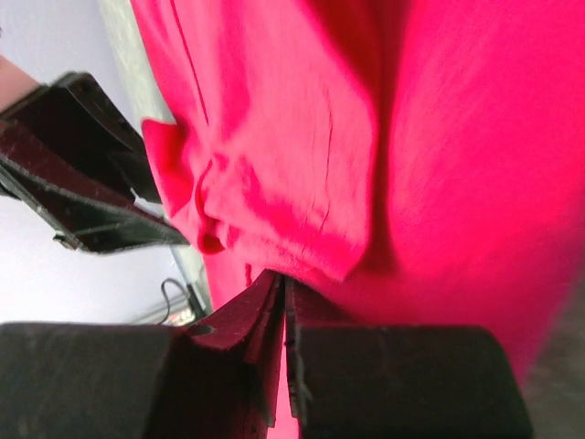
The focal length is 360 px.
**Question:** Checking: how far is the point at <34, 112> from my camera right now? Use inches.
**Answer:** The distance from the camera to the point at <34, 112> is 8.7 inches.

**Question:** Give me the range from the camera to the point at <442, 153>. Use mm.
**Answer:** In camera coordinates, the point at <442, 153> has a depth of 68 millimeters.

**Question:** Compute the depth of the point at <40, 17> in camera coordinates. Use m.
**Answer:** The estimated depth of the point at <40, 17> from the camera is 0.506 meters.

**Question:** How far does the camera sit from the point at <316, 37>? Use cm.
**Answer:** The point at <316, 37> sits 7.9 centimeters from the camera.

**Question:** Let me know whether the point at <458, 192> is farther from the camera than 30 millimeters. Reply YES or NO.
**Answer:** YES

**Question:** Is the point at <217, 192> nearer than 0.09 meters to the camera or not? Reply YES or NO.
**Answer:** NO

